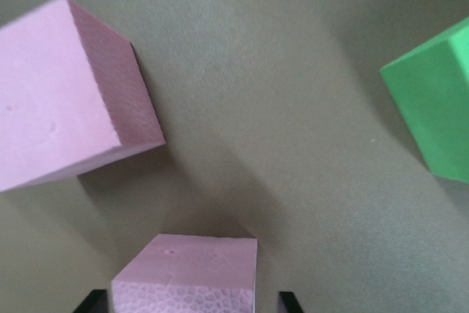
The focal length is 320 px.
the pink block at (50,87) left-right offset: left 2.1 inches
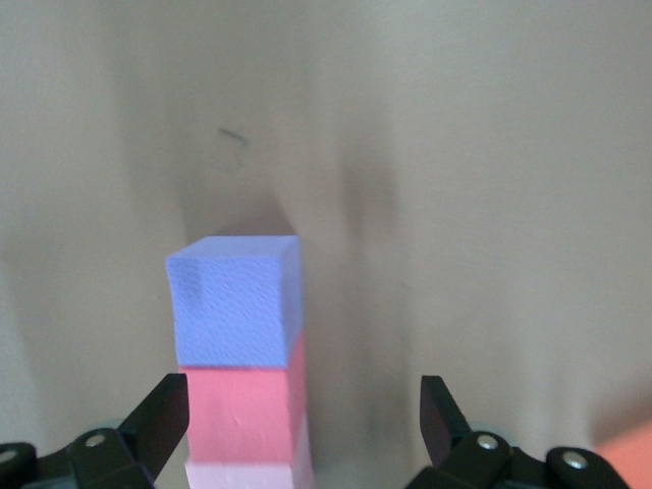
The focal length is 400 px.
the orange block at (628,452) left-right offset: right 8.3 inches
